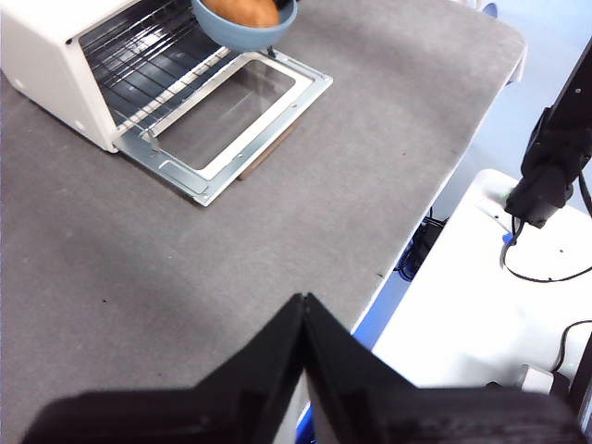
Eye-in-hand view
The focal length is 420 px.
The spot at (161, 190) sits 22.4 inches from the camera.
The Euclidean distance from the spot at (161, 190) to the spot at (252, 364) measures 20.5 inches.
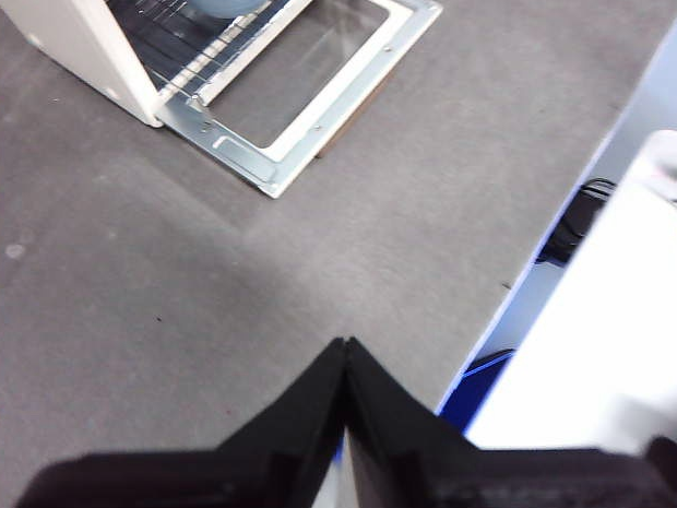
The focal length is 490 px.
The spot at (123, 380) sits 17.7 inches from the camera.
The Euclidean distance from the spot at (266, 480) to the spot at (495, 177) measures 19.6 inches.
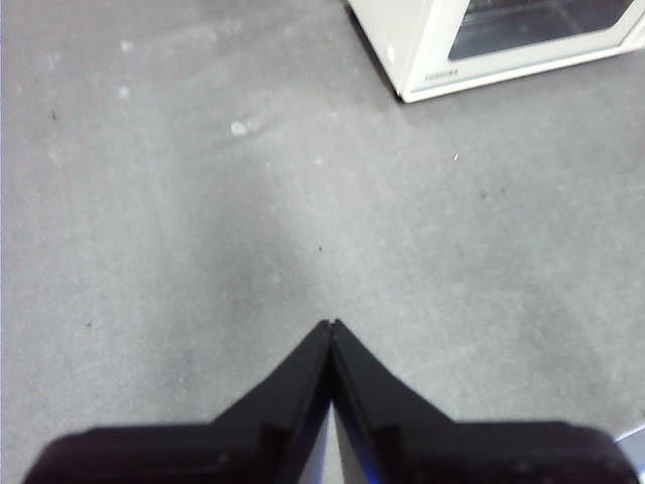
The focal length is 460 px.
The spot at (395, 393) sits 3.4 inches from the camera.
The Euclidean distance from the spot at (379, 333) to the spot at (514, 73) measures 13.6 inches.
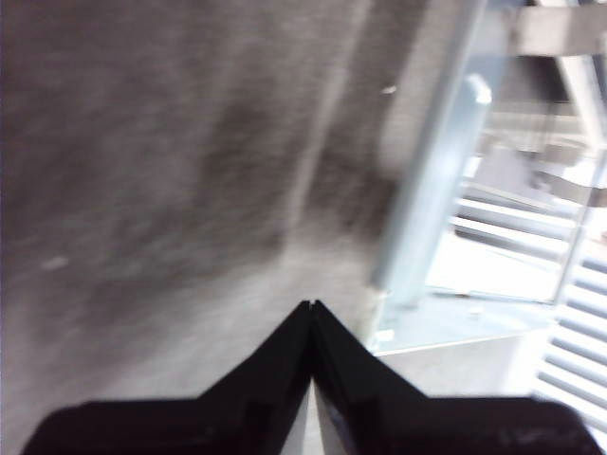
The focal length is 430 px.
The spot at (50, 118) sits 3.5 inches from the camera.
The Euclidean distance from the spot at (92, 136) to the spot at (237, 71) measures 1.7 inches.
